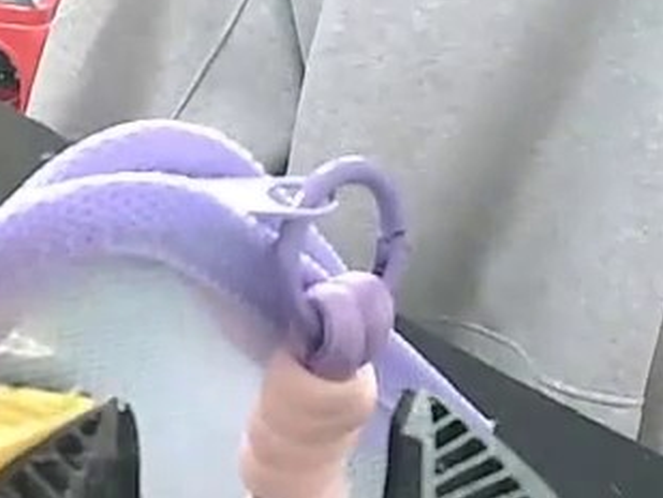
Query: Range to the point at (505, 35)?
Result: About 558 mm.
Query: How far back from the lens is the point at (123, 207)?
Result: About 112 mm.
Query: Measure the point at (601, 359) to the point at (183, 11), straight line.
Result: About 337 mm.
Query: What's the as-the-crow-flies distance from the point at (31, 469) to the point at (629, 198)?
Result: About 507 mm.
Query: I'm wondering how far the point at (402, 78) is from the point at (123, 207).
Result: About 485 mm.
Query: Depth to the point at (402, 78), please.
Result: About 583 mm.
